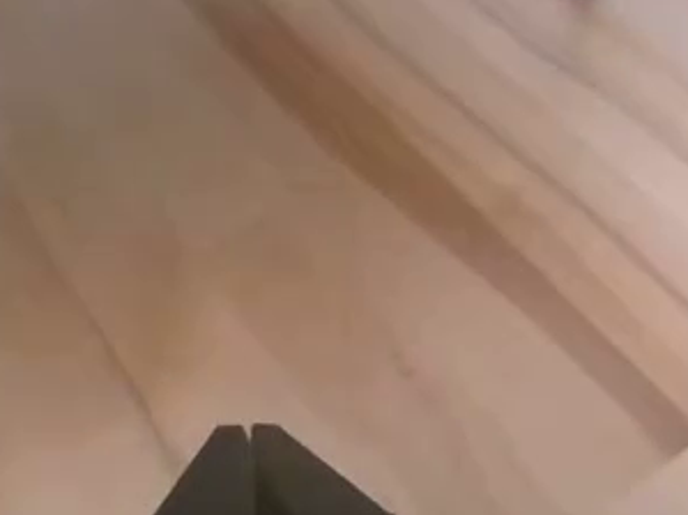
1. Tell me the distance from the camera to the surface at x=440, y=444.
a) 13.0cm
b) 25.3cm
b
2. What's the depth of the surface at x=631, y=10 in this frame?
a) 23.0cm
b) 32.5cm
b
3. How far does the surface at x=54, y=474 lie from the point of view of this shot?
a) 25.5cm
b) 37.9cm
a
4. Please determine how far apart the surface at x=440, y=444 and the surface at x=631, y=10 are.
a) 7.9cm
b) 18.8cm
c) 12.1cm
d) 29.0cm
b
